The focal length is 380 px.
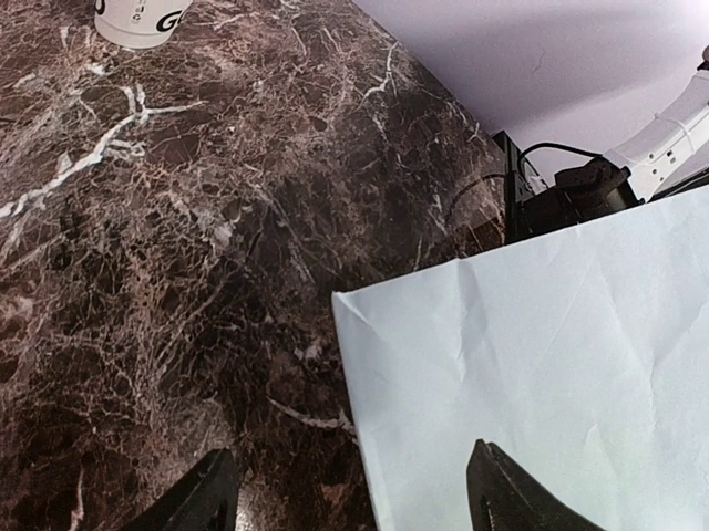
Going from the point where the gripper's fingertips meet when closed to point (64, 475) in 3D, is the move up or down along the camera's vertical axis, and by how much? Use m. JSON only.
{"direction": "down", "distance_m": 0.030}

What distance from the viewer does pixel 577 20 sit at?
0.404 m

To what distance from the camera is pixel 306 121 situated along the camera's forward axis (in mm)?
275

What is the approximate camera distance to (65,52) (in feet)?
0.543

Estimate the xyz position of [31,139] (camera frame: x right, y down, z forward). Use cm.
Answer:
(-16.1, -6.5, 14.1)

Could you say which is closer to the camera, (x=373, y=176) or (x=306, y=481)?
(x=306, y=481)

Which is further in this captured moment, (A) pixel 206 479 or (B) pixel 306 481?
(B) pixel 306 481

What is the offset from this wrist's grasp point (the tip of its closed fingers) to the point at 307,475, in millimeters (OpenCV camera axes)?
(-22, 52, 82)

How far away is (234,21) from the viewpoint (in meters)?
0.271

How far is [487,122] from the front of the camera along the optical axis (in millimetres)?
594

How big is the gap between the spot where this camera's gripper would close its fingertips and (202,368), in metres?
0.100

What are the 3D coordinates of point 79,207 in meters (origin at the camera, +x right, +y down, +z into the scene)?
(-0.128, -0.029, 0.151)

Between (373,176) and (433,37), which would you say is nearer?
(373,176)

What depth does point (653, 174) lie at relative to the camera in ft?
1.067

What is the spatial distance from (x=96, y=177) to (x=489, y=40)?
0.560m

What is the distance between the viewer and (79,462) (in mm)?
114

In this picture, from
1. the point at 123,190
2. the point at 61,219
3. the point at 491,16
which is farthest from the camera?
the point at 491,16

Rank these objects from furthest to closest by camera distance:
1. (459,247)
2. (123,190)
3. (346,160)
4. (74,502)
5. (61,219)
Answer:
(459,247)
(346,160)
(123,190)
(61,219)
(74,502)

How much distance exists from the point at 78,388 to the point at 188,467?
0.193 feet

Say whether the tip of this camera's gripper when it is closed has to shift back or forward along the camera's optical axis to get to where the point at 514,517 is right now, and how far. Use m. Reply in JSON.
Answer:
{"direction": "back", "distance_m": 0.034}

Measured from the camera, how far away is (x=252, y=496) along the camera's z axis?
0.153 meters

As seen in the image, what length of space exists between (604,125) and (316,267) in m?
0.591

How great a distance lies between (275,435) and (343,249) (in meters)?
0.126

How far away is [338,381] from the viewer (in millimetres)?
208

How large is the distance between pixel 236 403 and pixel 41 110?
7.47 inches

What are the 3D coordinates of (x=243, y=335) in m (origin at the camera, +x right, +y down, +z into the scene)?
(-0.051, 0.034, 0.184)
